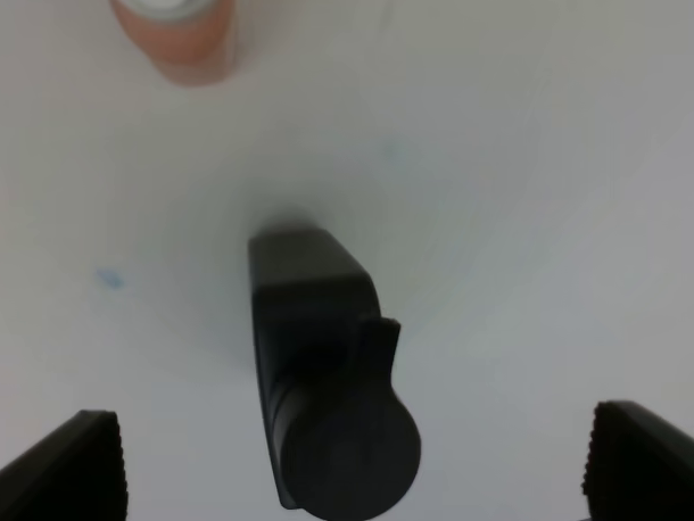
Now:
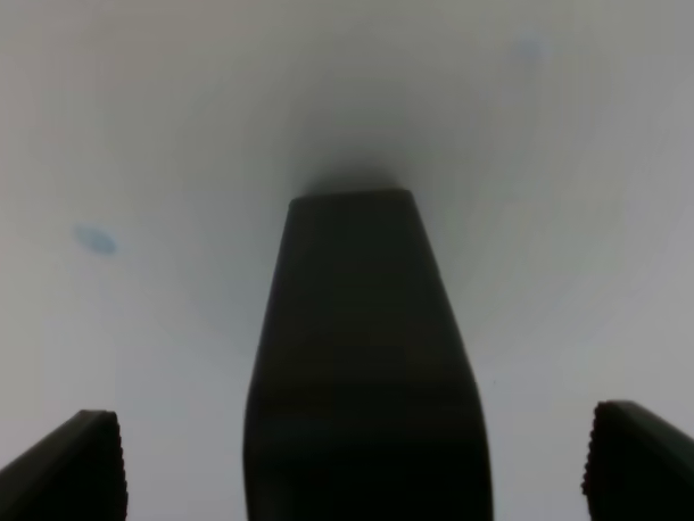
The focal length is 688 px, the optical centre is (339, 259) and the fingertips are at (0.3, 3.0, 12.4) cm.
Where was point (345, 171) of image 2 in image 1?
[282, 218]
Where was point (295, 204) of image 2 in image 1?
[251, 241]
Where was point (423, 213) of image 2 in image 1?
[339, 239]
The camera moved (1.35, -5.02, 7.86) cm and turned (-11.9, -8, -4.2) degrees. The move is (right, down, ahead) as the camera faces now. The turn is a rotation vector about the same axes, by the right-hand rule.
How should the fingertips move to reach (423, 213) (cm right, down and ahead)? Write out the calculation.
Match in image 1: (339, 239)
Lens distortion: small
With the camera's turn undone = (339, 239) rotated by (11.9, 8, 4.2) degrees = (444, 96)
Parallax in y = 96 - 213 = -117 px
Pixels from centre = 96 - 259 = -163 px
Depth = (focal length * move down - pixels from centre * move ahead) / parallax = (688 * (-5.02) - (-163) * 7.86) / (-117) = (-3453.76 - (-1281.18)) / (-117) = -2172.58 / (-117) = 18.6 cm
Right of the camera = (x - centre x) * depth / focal length = (423 - 339) * 18.6 / 688 = 2.3 cm
Down from the camera = (y - centre y) * depth / focal length = (213 - 259) * 18.6 / 688 = -1.2 cm
From the fingertips = (right, down, depth) - fingertips = (2.3, -1.2, 18.6) - (0.3, 3.0, 12.4) = (2.0, -4.2, 6.2) cm
Between the fingers? no
